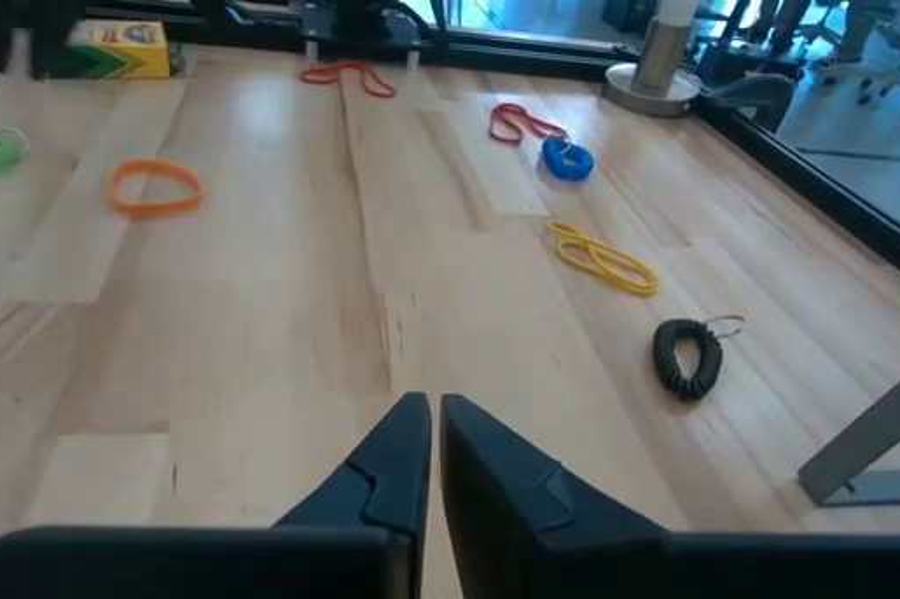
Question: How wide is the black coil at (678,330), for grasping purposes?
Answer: 3.4 cm

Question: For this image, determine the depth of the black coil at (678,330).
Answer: 30.4 cm

